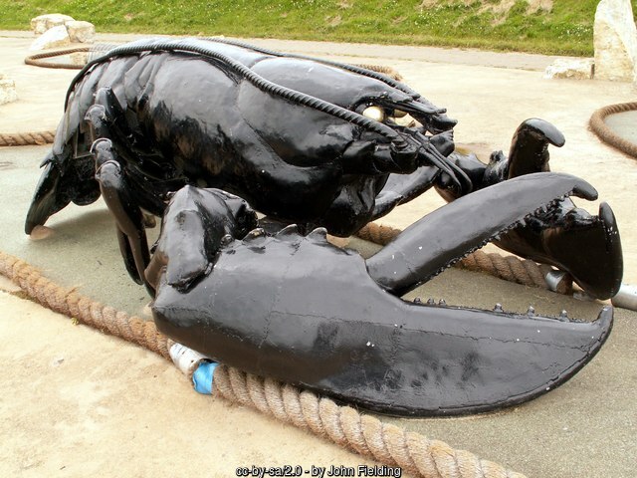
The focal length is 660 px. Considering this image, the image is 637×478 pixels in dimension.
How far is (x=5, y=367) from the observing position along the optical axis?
259 cm

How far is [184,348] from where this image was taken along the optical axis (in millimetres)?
2361

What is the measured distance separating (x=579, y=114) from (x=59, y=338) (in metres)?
6.45

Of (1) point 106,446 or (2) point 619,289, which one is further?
(2) point 619,289

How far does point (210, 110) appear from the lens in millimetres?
2391

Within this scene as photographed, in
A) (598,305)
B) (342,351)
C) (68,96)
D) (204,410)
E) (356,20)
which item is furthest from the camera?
(356,20)

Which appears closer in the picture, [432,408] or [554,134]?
[432,408]

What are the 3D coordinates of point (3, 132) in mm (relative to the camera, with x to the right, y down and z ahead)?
(-3436, -1156, 7145)

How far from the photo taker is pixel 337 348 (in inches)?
71.1

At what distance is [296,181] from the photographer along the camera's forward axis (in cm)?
223

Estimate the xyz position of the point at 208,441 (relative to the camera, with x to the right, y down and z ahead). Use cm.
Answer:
(-34, 63, 203)

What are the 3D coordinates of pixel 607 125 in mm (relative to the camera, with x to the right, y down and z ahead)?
(3055, -1194, 6922)

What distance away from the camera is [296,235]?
196cm

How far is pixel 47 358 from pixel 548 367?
1.92 metres

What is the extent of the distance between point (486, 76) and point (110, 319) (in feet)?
29.2

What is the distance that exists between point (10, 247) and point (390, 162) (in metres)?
2.77

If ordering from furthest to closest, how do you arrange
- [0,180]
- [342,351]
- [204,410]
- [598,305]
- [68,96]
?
[0,180] → [68,96] → [598,305] → [204,410] → [342,351]

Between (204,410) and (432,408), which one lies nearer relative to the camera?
(432,408)

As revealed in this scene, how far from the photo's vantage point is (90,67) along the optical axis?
3.18 meters

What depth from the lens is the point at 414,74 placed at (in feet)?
35.1

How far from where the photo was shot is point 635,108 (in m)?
7.67

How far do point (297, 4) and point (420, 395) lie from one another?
20.0m

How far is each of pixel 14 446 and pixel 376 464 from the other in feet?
3.84
